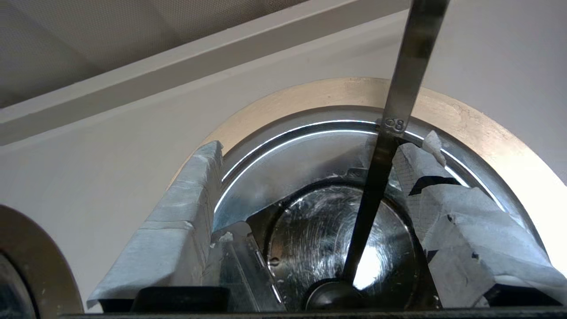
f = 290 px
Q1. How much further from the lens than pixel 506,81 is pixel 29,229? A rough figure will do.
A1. About 4 centimetres.

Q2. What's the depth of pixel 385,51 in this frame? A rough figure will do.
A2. 24 centimetres from the camera.

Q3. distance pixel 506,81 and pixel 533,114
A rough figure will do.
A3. Around 3 centimetres.

